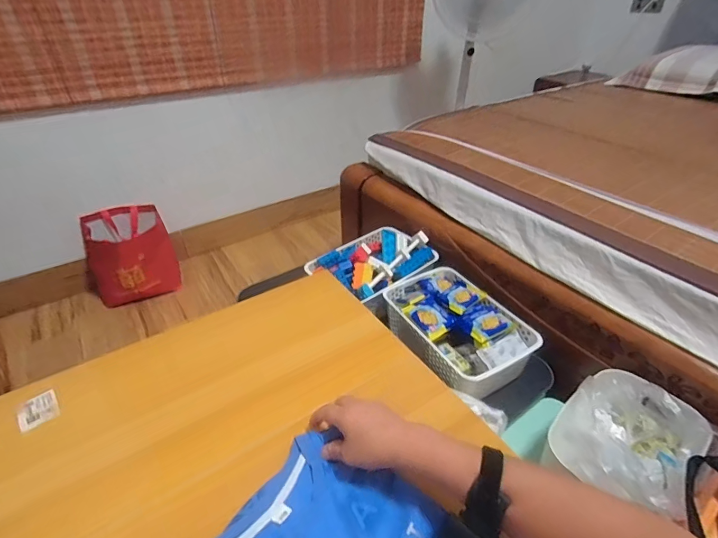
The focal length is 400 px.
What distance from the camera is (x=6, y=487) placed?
49.6cm

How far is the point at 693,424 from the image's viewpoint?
64.7 cm

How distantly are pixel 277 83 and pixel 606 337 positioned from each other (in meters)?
1.578

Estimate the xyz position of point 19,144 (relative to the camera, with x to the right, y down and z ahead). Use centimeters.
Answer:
(-110.5, -40.7, 130.0)

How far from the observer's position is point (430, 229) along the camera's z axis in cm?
109.3

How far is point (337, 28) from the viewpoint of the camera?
1.752 meters

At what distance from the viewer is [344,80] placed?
188.3cm

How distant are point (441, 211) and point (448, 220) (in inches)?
1.43

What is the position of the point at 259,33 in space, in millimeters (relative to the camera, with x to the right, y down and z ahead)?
(-391, -930, 1575)

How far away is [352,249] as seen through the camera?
1066 mm

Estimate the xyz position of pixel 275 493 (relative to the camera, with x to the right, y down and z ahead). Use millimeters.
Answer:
(-101, 272, 484)

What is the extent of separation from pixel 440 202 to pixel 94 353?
1.241 meters

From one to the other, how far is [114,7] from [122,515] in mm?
1450

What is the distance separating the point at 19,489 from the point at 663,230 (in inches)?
45.02

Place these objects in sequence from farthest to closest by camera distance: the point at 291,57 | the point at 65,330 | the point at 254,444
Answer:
the point at 291,57 → the point at 65,330 → the point at 254,444

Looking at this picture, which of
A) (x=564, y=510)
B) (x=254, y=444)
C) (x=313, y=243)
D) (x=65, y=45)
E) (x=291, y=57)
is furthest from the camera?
(x=313, y=243)

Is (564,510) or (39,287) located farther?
(39,287)

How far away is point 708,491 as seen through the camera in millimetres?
526

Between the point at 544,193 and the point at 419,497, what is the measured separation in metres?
0.776

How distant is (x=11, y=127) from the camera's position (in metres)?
1.272

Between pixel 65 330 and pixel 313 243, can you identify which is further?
pixel 313 243

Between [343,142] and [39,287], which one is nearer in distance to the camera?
[39,287]

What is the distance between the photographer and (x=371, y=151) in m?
1.318
